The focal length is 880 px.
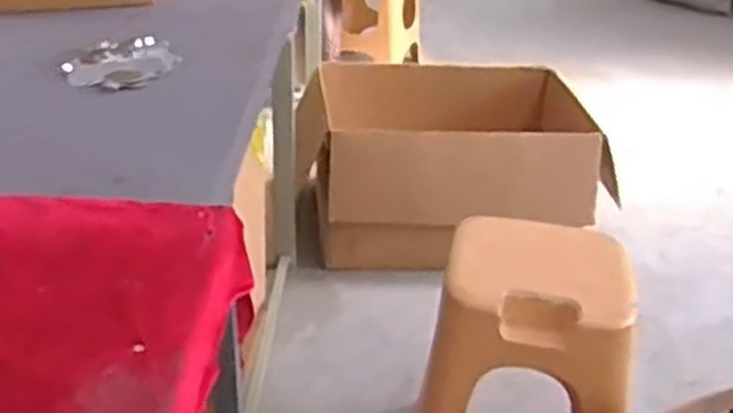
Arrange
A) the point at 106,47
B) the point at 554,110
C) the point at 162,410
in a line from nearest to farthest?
the point at 162,410
the point at 106,47
the point at 554,110

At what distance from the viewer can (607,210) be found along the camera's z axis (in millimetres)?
2575

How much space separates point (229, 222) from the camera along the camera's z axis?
40.12 inches

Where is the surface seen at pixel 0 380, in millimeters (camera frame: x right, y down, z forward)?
(-313, 148, 740)

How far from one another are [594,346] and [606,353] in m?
0.020

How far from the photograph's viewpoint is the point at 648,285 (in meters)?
2.363

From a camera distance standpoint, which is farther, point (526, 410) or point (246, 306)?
point (526, 410)

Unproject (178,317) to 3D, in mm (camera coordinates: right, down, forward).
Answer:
(-178, 104, 826)

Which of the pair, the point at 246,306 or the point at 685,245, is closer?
the point at 246,306

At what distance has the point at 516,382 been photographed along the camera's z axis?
199.2 centimetres

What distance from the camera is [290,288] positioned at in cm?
205.3

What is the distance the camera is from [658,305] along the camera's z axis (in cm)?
230.2

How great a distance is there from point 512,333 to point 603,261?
0.635ft

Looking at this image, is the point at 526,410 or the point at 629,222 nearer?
the point at 526,410

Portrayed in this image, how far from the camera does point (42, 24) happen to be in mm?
1743

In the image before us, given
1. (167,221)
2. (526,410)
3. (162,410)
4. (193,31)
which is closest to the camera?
(162,410)

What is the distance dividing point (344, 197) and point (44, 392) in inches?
58.44

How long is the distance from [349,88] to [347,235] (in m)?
0.601

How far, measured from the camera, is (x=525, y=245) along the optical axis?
4.639ft

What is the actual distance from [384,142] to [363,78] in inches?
21.49

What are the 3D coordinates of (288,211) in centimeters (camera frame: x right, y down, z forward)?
(-19.6, 1.2, 217.8)

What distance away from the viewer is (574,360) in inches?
55.27

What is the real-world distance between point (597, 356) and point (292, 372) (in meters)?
0.735
